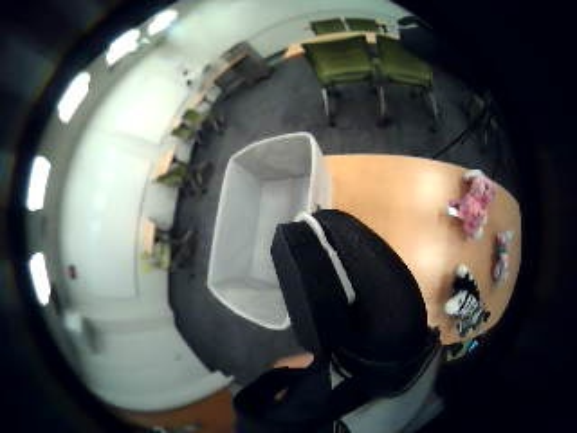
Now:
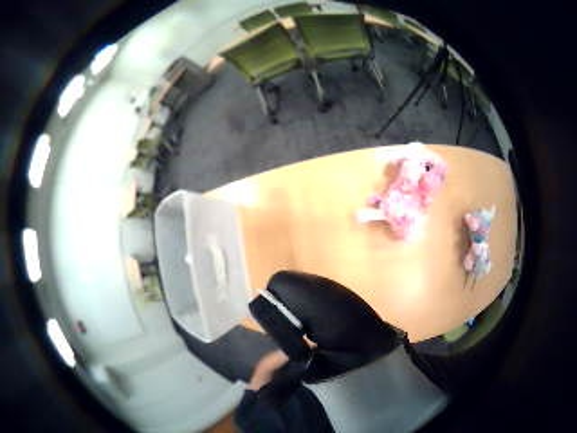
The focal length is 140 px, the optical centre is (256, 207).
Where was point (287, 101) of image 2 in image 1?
[347, 109]
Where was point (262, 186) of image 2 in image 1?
[359, 167]
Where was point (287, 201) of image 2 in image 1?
[383, 185]
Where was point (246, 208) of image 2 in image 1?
[338, 184]
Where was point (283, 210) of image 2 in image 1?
[379, 193]
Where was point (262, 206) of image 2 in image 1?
[357, 185]
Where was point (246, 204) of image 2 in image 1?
[338, 180]
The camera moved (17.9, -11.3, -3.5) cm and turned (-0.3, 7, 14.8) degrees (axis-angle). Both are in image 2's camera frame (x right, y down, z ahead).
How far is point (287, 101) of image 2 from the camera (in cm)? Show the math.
In image 1: (347, 109)
Lens distortion: too large to triangulate
Estimated depth ≈ 107.2 cm
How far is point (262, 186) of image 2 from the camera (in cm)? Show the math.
In image 1: (359, 167)
Lens distortion: too large to triangulate
Estimated depth ≈ 37.0 cm
